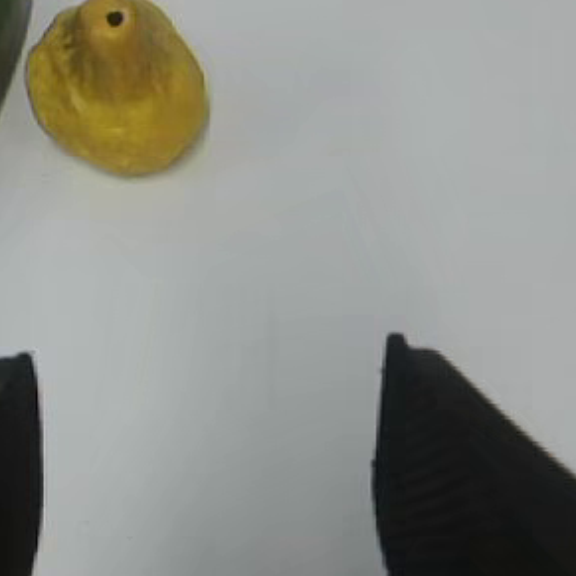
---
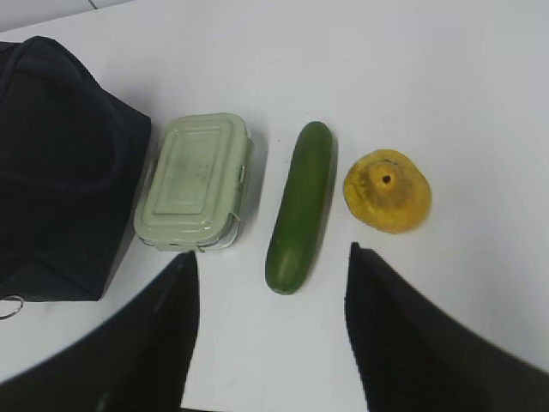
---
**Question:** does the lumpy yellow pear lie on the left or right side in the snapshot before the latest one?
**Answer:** left

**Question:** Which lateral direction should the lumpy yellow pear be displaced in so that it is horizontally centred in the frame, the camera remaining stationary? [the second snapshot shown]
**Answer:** left

